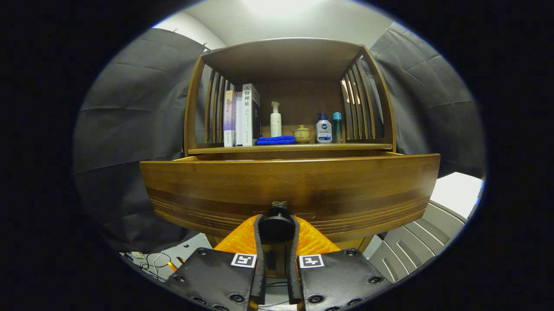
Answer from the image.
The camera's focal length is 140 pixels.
Give me the depth of pixel (199,219). Reply in plain English. -> The camera is 175 mm from pixel (199,219).
Give me the depth of pixel (271,197). Reply in plain English. -> The camera is 160 mm from pixel (271,197).
Give me the depth of pixel (215,130). Reply in plain English. -> The camera is 471 mm from pixel (215,130).
Give me the depth of pixel (302,58). Reply in plain English. -> The camera is 382 mm from pixel (302,58).
Give me the depth of pixel (254,167). Reply in plain English. -> The camera is 155 mm from pixel (254,167).
Give me the depth of pixel (172,121). Reply in plain English. -> The camera is 736 mm from pixel (172,121).
pixel (288,131) further than 1100 mm from cam
Write 1 for yes and 0 for no. -> 0
